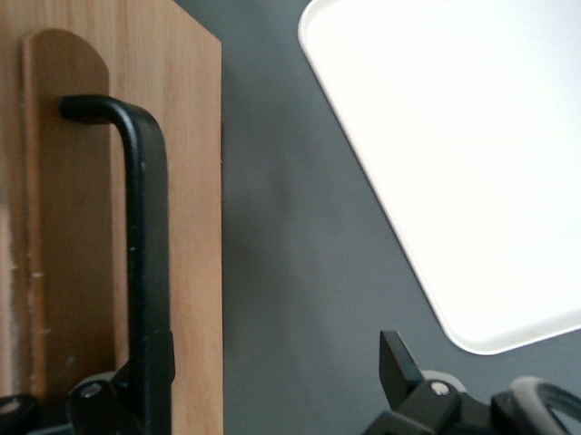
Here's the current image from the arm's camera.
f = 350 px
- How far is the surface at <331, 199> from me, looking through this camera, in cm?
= 37.2
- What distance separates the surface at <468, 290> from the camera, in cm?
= 33.7
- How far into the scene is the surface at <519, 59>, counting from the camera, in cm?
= 31.2
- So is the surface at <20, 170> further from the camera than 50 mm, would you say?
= Yes.
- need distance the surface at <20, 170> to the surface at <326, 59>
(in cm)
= 31.6
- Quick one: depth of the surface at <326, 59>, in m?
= 0.360
